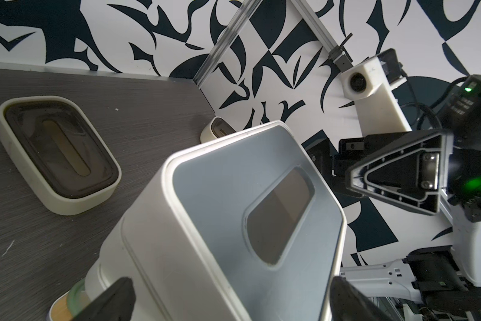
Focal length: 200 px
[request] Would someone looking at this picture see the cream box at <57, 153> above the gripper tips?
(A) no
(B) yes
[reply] B
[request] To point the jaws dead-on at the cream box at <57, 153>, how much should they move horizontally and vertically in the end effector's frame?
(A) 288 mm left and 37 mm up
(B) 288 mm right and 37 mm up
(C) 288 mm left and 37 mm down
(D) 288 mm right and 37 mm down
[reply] C
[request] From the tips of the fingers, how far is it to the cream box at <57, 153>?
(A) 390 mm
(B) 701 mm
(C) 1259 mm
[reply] A
